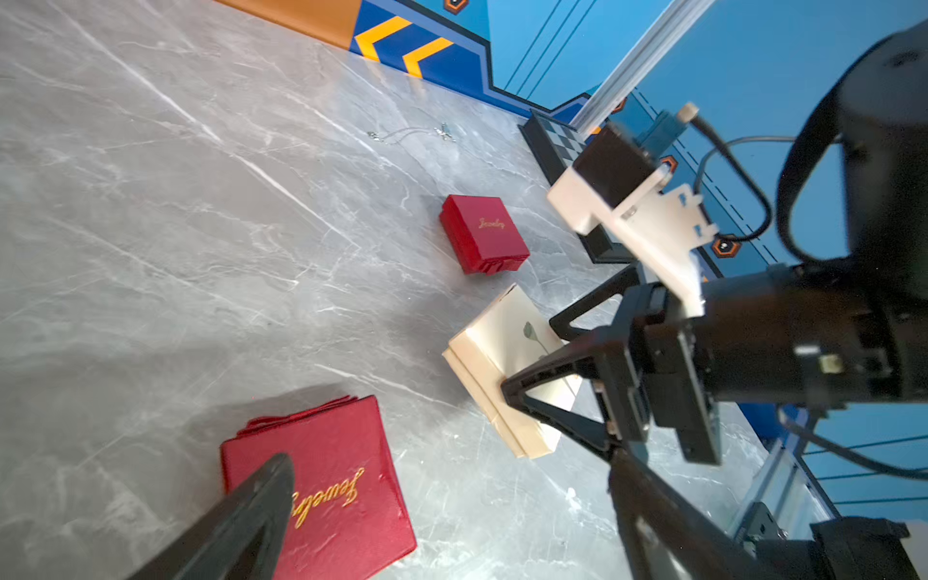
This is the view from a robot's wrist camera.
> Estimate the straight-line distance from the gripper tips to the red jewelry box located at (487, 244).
0.283 metres.
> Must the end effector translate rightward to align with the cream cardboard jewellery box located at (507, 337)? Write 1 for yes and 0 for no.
1
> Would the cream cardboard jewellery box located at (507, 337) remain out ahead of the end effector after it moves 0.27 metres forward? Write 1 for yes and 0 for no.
0
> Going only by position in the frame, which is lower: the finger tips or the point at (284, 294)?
The finger tips.
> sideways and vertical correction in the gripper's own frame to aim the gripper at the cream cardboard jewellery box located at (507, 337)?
Right 0.037 metres, then down 0.045 metres.
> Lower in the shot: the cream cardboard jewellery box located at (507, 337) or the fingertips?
The fingertips.
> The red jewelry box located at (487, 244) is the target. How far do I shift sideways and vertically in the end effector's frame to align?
Right 0.037 metres, then down 0.038 metres.
